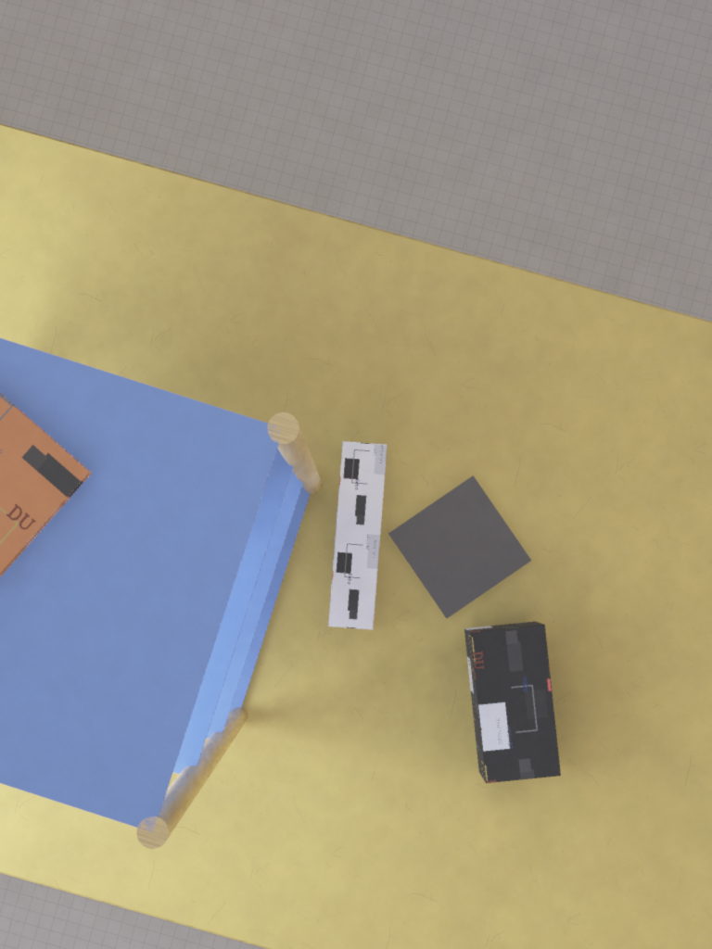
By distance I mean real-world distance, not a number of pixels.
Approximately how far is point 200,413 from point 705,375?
835 mm

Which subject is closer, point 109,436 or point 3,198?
point 109,436

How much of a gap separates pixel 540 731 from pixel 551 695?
0.035 metres

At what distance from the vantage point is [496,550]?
162.8cm

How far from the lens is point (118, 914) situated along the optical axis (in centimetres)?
232.1

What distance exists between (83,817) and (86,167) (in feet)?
2.150

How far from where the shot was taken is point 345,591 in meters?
1.593

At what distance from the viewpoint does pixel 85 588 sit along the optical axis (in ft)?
3.055

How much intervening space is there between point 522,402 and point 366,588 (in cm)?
24.7

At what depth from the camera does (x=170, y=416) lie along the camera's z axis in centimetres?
93.6

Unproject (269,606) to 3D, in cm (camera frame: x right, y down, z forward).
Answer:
(-8.7, 13.2, 162.1)

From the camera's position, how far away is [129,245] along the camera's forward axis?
1647mm

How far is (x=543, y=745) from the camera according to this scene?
5.043ft

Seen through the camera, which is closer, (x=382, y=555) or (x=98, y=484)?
(x=98, y=484)

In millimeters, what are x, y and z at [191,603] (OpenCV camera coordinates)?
(-94, 74, 931)

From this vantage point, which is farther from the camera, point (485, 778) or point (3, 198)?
point (3, 198)

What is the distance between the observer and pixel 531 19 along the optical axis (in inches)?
94.16

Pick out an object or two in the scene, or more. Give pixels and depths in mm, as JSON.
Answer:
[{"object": "box", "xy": [357, 535], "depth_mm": 1596}]
